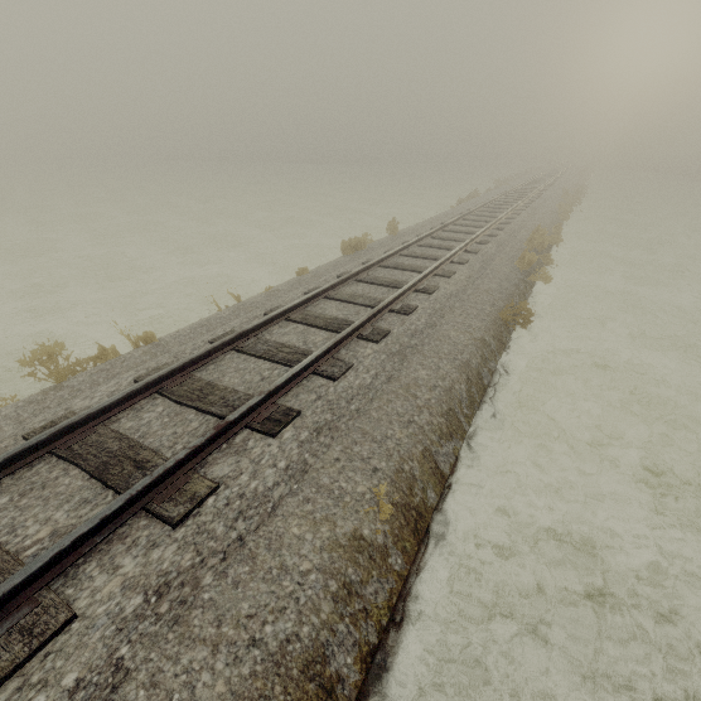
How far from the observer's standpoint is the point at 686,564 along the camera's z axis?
4677mm

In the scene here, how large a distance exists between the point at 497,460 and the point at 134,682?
5033 millimetres

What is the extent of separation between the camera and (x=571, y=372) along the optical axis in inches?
340

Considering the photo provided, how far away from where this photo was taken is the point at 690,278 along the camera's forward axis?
14.7 metres

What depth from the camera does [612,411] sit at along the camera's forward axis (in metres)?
7.40

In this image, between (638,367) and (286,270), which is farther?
(286,270)

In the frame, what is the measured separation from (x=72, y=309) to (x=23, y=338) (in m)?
1.92

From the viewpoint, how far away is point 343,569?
355 cm

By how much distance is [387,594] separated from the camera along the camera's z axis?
147 inches

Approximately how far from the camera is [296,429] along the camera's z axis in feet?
16.0

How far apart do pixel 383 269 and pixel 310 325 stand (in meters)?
4.14

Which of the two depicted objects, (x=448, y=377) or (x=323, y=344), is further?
(x=323, y=344)

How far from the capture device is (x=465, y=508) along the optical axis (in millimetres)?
5136

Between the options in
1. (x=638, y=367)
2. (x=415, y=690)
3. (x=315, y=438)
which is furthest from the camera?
(x=638, y=367)

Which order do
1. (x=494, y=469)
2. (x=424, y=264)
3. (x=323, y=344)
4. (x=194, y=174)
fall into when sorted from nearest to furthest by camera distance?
(x=494, y=469)
(x=323, y=344)
(x=424, y=264)
(x=194, y=174)

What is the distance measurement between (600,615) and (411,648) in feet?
6.80

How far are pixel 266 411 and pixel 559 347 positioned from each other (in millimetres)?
7687

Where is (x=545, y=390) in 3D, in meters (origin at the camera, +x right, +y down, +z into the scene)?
(3.90, 0.78, 8.02)

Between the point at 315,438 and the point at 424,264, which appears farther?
the point at 424,264

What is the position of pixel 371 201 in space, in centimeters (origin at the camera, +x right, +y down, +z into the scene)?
(169, -1193, 3202)

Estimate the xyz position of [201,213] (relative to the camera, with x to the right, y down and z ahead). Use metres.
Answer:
(-9.42, -8.67, 25.57)

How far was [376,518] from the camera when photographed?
159 inches
